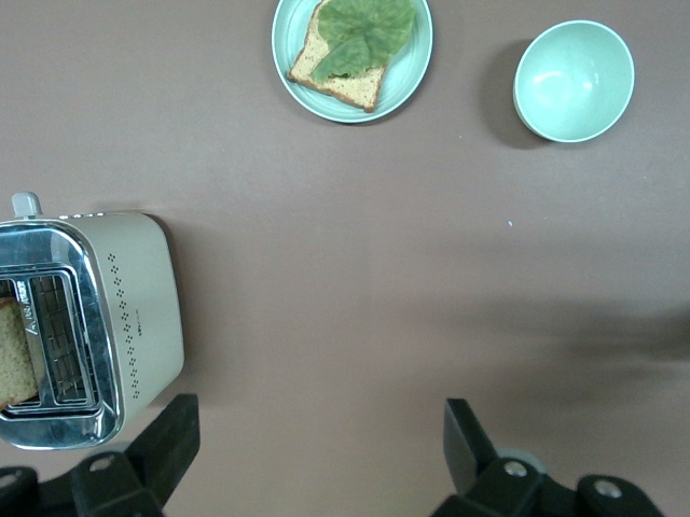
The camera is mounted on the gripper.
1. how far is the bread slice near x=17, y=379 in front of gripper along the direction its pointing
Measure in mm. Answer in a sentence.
Ignoring sideways offset, the bread slice near x=17, y=379 is ahead of the fingertips along the gripper's axis by 269 mm.
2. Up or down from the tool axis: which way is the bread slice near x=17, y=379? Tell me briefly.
Move the gripper down.
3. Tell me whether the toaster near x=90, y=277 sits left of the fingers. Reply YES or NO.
YES
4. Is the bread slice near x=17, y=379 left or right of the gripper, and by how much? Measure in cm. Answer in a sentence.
Compared with the fingertips, the bread slice near x=17, y=379 sits off to the side by 34.2 cm to the left.
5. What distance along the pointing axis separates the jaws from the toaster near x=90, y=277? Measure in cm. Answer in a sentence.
Looking down the gripper's axis, the fingertips are behind the toaster near x=90, y=277 by 26.3 cm.
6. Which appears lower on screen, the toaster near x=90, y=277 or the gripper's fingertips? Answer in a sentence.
The gripper's fingertips are lower in the picture.
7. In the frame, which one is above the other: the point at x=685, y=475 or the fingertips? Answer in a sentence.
In the frame, the fingertips are above the point at x=685, y=475.
